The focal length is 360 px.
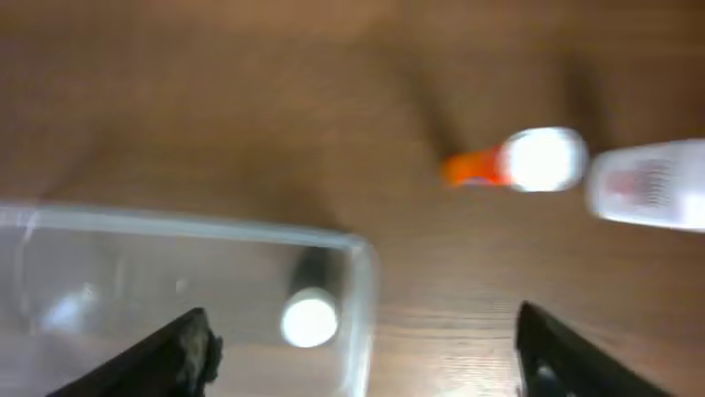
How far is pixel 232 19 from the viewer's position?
0.32 meters

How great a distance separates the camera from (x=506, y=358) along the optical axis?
338 millimetres

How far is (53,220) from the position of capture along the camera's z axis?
31.7cm

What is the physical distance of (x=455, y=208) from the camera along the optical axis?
33.0 centimetres

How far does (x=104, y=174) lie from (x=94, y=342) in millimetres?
153

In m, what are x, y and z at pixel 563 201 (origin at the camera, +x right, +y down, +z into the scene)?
(0.201, 0.004, 0.334)

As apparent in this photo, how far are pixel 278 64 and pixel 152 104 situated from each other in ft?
0.39

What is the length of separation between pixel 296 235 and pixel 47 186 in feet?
0.74

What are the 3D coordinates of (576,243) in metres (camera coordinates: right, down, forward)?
(0.216, 0.043, 0.336)

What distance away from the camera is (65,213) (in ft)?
1.04

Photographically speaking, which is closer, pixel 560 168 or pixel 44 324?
pixel 560 168

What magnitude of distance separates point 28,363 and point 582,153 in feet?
1.79

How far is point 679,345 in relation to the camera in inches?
13.56

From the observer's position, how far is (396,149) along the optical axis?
0.33 m

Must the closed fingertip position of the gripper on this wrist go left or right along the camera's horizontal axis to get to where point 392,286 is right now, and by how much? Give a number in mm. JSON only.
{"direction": "right", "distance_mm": 40}

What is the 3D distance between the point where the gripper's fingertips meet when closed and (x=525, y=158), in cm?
14.7

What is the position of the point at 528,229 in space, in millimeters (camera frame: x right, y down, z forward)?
(168, 31, 334)

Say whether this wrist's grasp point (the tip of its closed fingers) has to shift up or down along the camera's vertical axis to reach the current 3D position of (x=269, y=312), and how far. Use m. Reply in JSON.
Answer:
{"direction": "down", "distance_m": 0.071}

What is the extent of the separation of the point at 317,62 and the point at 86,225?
0.25 meters

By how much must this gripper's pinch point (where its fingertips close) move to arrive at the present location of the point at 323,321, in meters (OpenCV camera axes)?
(-0.015, 0.040, 0.121)

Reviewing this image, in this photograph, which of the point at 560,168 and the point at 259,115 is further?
the point at 259,115

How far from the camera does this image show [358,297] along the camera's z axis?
0.33 m

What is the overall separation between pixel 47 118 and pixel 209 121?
14.3 cm

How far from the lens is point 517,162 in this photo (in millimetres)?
192
